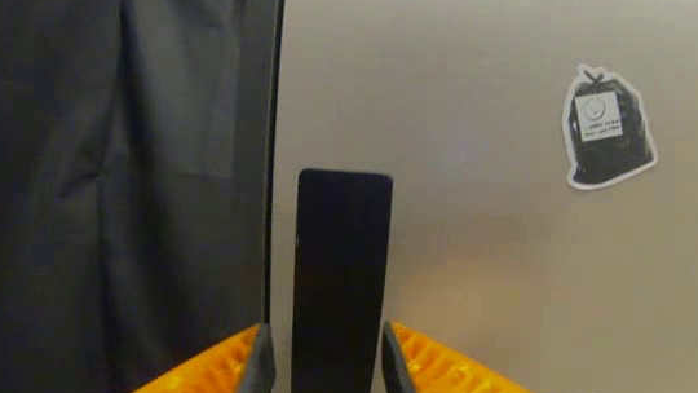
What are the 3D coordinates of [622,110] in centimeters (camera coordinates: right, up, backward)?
(11.0, 3.4, -13.5)

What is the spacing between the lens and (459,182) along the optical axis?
152 millimetres

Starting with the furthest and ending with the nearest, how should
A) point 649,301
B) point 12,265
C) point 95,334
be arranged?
point 95,334, point 12,265, point 649,301

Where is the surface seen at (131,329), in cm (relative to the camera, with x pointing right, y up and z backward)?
(-44.5, -33.3, -73.9)

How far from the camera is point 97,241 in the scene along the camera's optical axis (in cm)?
76.9

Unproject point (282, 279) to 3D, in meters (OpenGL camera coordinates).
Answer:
(-0.027, -0.040, -0.166)

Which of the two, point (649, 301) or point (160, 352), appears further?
point (160, 352)

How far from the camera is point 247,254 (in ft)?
0.54

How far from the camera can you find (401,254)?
0.16 meters

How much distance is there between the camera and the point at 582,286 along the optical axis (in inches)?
5.84

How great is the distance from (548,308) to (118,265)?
0.83 m

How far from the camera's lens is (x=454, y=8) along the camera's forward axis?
141 millimetres

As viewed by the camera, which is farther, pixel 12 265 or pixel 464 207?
pixel 12 265

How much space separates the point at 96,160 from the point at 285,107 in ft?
2.69

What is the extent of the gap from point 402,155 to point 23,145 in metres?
0.82

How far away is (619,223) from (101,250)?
89.9cm

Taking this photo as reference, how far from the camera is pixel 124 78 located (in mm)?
835

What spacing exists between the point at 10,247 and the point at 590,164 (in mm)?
870

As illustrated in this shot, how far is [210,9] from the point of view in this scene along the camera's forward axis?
33.17 inches

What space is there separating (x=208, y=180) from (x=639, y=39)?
75.5cm

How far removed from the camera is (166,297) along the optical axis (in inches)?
29.12

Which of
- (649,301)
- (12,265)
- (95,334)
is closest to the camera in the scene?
(649,301)
